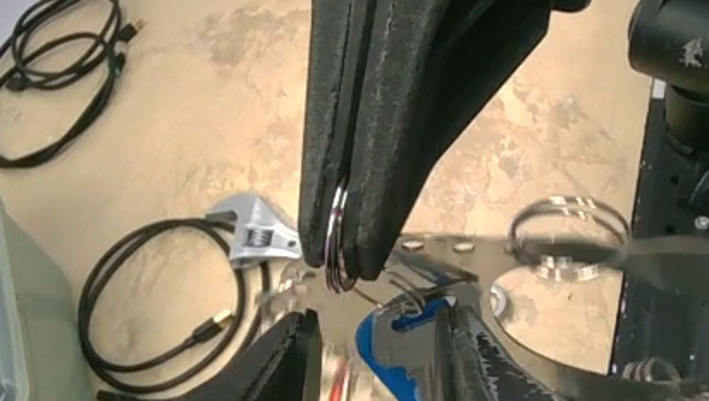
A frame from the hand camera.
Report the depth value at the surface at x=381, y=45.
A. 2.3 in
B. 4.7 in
B
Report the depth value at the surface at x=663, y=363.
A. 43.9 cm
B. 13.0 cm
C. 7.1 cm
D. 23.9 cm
A
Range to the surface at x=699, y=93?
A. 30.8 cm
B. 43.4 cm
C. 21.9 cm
B
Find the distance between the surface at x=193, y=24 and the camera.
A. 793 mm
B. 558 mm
A
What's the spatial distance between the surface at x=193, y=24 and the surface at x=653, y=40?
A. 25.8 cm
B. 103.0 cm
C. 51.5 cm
C
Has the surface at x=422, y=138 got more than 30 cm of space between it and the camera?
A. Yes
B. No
B
